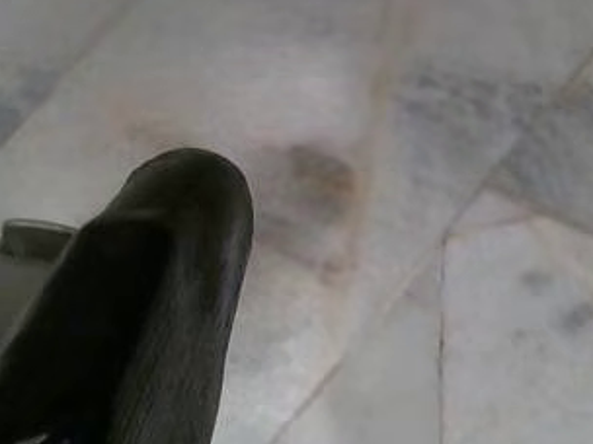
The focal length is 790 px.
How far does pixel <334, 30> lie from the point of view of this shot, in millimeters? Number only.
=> 615
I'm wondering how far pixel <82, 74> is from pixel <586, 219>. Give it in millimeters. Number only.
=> 417
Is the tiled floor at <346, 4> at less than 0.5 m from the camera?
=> No.
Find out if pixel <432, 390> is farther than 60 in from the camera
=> No.
